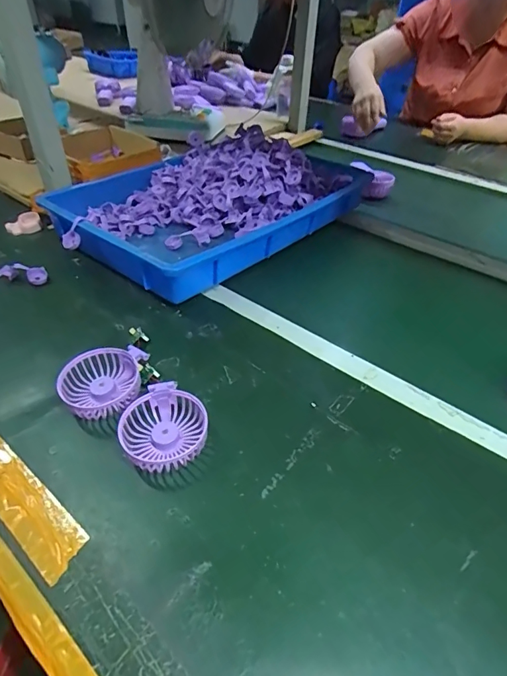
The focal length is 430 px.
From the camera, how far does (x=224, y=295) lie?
2.210 feet

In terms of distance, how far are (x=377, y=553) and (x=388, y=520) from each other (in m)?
0.034

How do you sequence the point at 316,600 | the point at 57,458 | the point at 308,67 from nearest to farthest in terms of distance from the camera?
the point at 316,600 < the point at 57,458 < the point at 308,67

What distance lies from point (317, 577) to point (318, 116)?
1.446 metres

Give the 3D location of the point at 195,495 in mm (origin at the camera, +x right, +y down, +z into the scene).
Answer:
(-57, 155, 427)

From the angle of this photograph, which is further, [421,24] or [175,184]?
[421,24]

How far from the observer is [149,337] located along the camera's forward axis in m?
0.595

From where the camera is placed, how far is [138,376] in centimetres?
51.4

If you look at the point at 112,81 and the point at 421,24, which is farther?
the point at 112,81

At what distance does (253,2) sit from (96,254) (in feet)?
5.945

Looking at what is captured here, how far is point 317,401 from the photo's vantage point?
20.06 inches

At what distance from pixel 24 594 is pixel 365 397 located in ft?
1.257

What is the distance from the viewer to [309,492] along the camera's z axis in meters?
0.423

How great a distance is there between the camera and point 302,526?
1.310 ft

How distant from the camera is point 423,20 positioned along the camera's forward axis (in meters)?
1.240

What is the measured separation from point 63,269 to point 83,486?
0.423m

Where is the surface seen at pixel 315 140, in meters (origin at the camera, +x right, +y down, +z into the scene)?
(0.178, -0.568, 1.245)

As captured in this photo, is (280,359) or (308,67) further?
(308,67)

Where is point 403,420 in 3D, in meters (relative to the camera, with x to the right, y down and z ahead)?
(0.167, 0.092, 0.484)

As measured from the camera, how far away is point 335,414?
19.51 inches

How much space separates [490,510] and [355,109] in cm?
109.7

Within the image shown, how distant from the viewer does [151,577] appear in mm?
370

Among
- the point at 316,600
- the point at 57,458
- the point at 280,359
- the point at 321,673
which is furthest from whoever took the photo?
the point at 280,359
